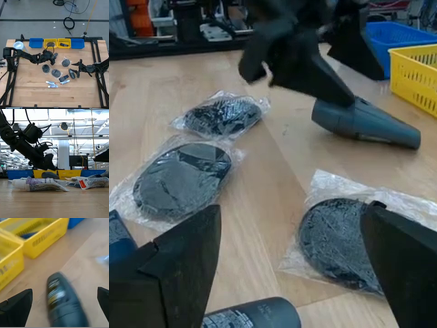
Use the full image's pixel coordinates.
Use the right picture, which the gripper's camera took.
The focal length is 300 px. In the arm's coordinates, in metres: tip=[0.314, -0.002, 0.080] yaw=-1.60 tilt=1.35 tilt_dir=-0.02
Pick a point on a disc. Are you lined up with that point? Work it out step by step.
Disc: at (342, 231)
Spot straight below the gripper: (288, 324)
Gap right in the picture ~ 0.042 m
Gap up in the picture ~ 0.067 m
Picture right, in the arm's axes = (cos(yaw), sin(yaw)) = (cos(-1.60), sin(-1.60)) = (-0.029, -1.000)
Picture up, in the arm's axes = (-sin(yaw), cos(yaw)) = (1.000, -0.029)
Move = gap right * picture right + gap up * picture up = 0.042 * (-0.029, -1.000) + 0.067 * (1.000, -0.029) = (0.066, -0.044) m
Target = tip + move = (0.314, -0.002) + (0.066, -0.044) = (0.380, -0.046) m
Distance to move = sqrt(0.066**2 + (-0.044)**2) = 0.079 m
Lined up (within 0.02 m)? 0.079 >= 0.02, so no
